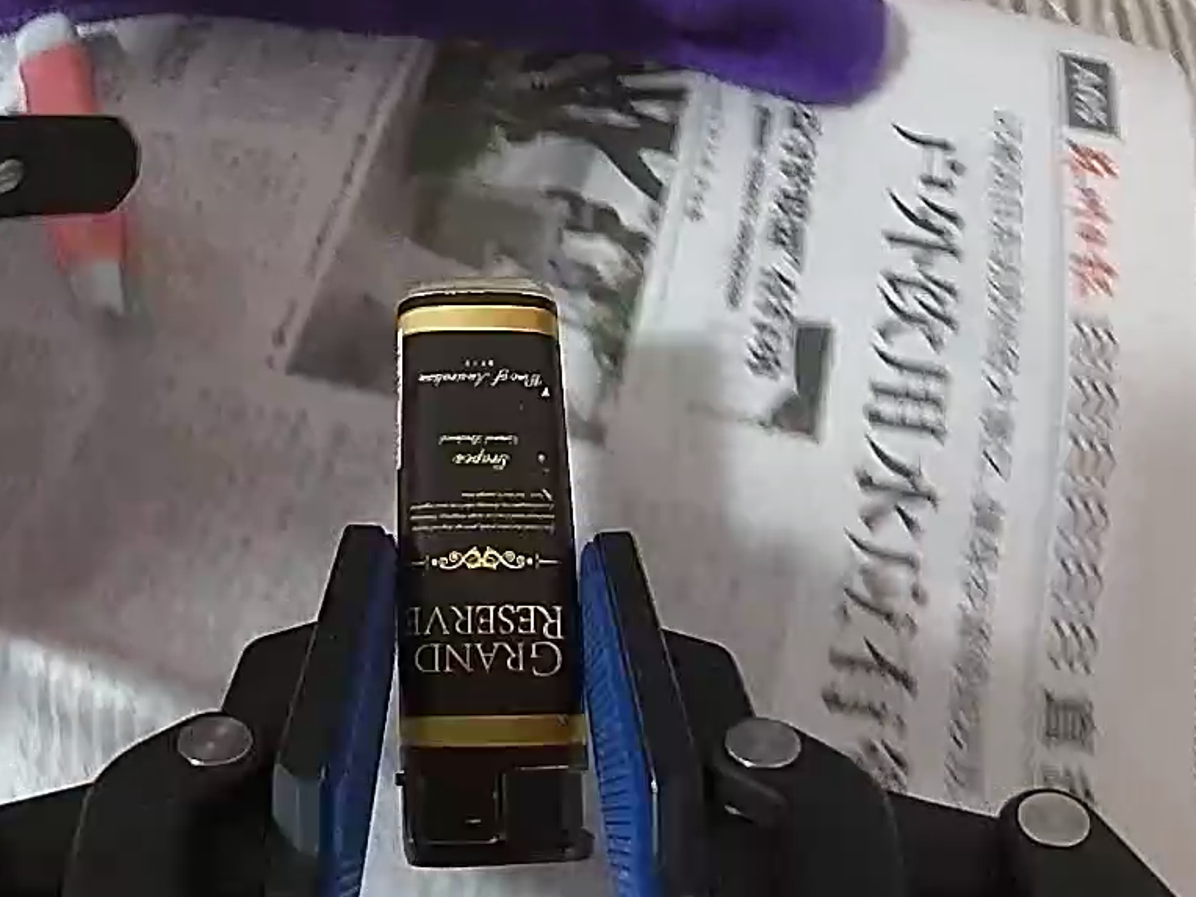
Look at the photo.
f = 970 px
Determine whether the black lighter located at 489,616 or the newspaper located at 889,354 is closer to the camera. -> The black lighter
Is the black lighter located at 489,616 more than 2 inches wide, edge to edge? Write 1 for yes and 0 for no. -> 0
